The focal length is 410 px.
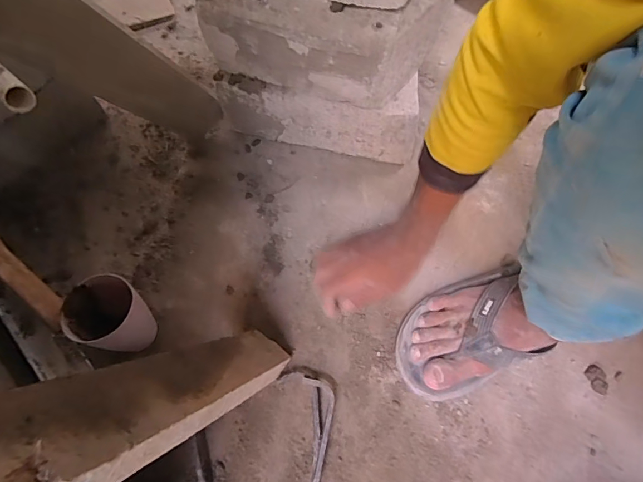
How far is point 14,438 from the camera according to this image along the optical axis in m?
0.166

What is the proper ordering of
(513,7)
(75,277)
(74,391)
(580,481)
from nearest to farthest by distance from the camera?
(74,391), (513,7), (580,481), (75,277)

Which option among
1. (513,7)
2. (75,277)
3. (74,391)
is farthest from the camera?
(75,277)

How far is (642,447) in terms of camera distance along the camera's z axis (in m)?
0.444

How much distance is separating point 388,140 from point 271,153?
0.180 meters

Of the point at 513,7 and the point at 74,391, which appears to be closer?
the point at 74,391

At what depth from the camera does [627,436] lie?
1.471 ft

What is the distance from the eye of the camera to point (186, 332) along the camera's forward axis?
0.505 metres

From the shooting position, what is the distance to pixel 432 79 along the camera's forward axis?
664 mm

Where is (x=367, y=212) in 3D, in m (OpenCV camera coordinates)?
(0.064, -0.039, 0.571)

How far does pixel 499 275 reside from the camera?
1.635 feet

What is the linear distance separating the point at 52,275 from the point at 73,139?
229 millimetres

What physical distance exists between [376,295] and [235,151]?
317mm

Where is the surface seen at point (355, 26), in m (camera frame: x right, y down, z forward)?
(0.035, -0.221, 0.423)

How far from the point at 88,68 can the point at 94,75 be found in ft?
0.039

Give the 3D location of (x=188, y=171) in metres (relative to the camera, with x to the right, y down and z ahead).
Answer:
(-0.196, -0.102, 0.607)

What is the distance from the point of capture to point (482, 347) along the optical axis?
443 millimetres

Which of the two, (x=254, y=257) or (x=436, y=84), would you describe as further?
(x=436, y=84)

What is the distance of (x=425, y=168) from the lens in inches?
15.55

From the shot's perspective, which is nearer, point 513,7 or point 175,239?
point 513,7

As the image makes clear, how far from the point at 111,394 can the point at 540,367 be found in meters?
0.455

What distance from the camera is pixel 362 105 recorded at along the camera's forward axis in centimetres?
50.8

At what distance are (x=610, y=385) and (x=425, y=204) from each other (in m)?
0.304
